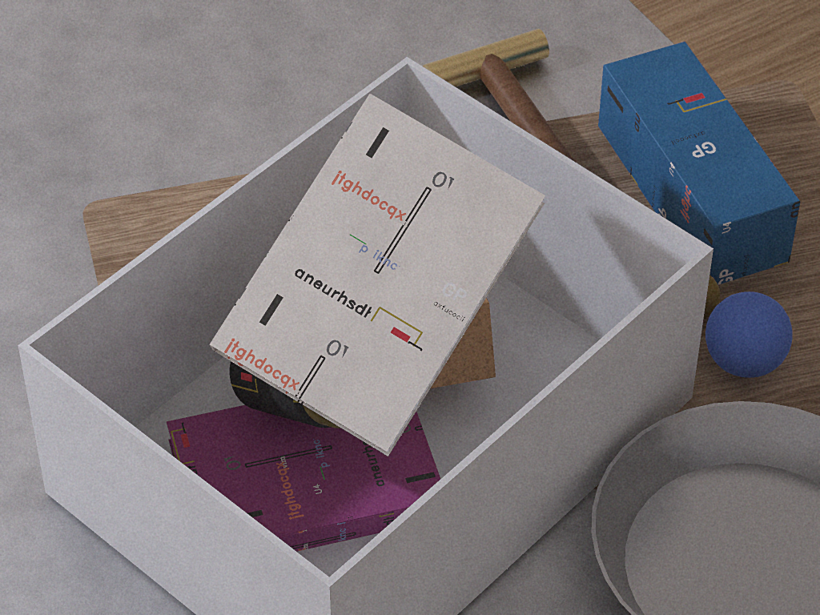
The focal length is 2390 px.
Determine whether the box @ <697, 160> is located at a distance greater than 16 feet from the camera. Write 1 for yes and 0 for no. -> 0
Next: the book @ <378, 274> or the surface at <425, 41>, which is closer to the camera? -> The book @ <378, 274>
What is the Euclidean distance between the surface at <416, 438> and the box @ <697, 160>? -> About 1.1 feet
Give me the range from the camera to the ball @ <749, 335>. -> About 6.0 feet
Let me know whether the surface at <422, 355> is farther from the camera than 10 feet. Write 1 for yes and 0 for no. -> 0
